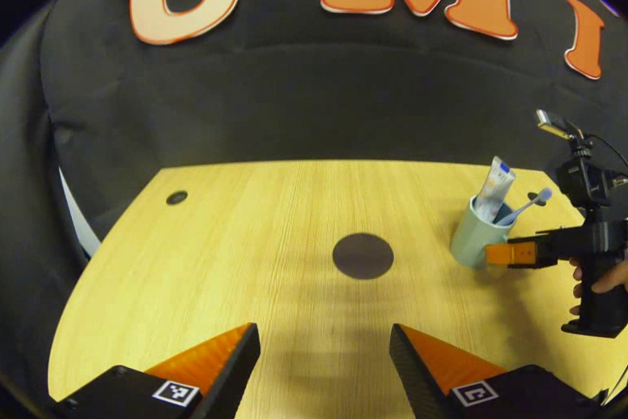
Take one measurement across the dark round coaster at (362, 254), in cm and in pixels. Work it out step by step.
Actual size ≈ 8.7 cm
Edges: (333, 256), (393, 256)
Size in pixels = 393 - 333 = 60 px
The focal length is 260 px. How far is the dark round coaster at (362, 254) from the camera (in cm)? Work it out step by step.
Depth = focal length × actual size / size in pixels = 260 × 8.7 / 60 = 37.7 cm
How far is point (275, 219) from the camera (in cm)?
42.2
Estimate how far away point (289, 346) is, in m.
0.259
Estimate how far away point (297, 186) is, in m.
0.491
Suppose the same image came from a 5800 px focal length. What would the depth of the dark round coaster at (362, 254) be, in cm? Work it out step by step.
Depth = focal length × actual size / size in pixels = 5800 × 8.7 / 60 = 841.0 cm
